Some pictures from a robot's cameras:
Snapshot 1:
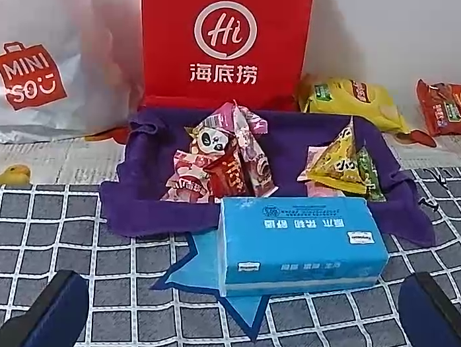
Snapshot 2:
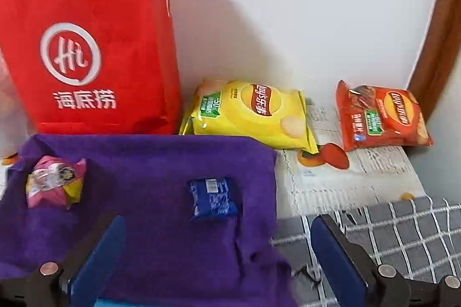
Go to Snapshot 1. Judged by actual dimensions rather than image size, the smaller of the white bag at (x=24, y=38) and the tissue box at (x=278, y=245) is the tissue box.
